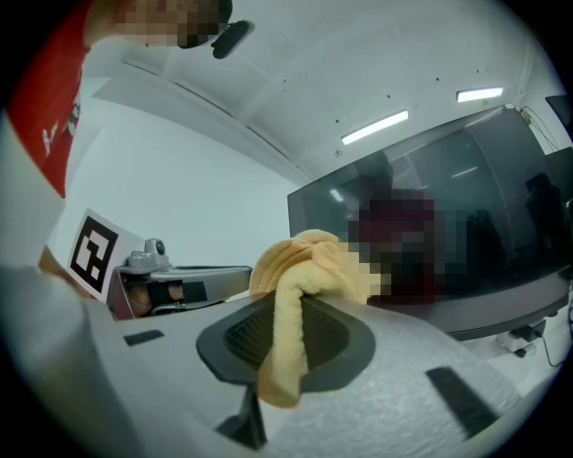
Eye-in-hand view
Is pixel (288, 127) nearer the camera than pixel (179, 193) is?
Nope.
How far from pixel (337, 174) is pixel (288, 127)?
A string stretched from pixel (288, 127) to pixel (337, 174) would measure 9.2ft.
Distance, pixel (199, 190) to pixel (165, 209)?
Between pixel (199, 190) and pixel (165, 209), the distance is 1.3ft.
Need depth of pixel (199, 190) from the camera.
The distance between the lens and pixel (199, 190) is 4.0ft.
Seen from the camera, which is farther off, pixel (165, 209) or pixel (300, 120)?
Between pixel (165, 209) and pixel (300, 120), the object deeper in the scene is pixel (300, 120).
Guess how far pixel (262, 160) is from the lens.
From the lens, pixel (262, 160) is about 8.3ft away.
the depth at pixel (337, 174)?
The camera is separated from pixel (337, 174) by 1.0ft.
